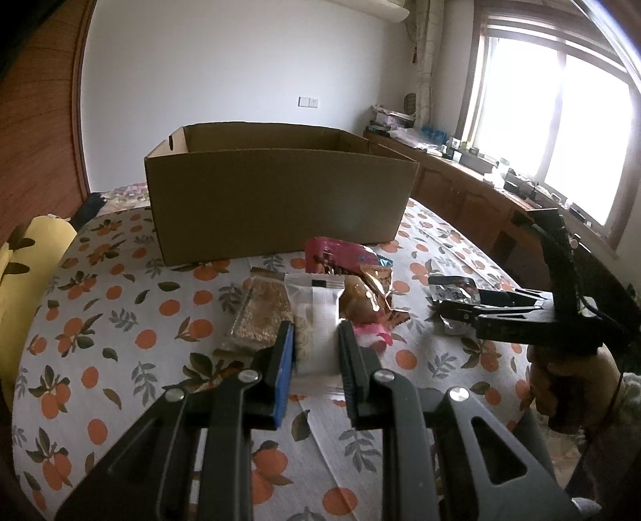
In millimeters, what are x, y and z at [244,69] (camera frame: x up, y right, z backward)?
(1498, -558, -1370)

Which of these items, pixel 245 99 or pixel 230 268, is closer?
pixel 230 268

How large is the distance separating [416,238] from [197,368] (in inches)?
13.97

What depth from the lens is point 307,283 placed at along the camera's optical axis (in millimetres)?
139

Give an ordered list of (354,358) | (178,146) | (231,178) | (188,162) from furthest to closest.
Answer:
1. (178,146)
2. (231,178)
3. (188,162)
4. (354,358)

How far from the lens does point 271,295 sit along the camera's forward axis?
20.6 centimetres

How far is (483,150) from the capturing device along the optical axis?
1.503 meters

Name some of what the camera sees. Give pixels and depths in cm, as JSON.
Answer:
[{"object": "box", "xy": [277, 209], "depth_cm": 24.7}]

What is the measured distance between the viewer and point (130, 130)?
126.6cm

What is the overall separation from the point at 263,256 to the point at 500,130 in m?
2.104

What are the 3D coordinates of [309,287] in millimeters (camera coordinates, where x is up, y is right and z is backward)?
(-12, -5, -136)

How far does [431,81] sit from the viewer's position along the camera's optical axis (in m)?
1.562

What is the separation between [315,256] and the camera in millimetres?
227

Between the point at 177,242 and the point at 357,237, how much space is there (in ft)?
0.714

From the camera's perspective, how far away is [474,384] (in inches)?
6.87

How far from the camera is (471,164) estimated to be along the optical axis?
1493 millimetres

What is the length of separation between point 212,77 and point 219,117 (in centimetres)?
35.6

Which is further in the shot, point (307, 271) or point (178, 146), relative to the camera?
point (178, 146)
